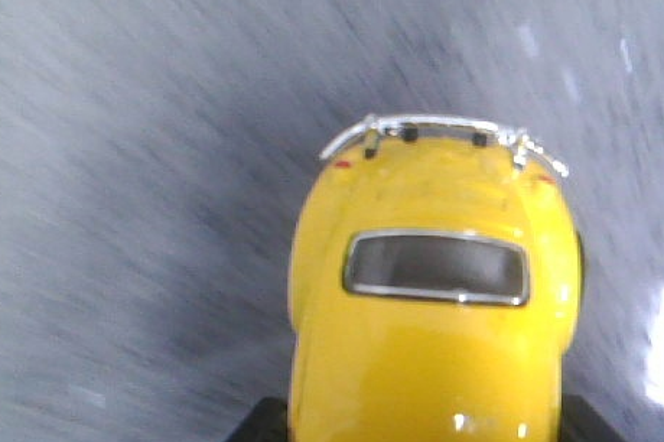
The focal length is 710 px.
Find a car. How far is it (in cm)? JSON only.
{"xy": [425, 400], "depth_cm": 9.2}
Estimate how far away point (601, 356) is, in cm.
15.6
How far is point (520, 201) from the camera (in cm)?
10.6
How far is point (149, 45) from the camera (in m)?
0.169
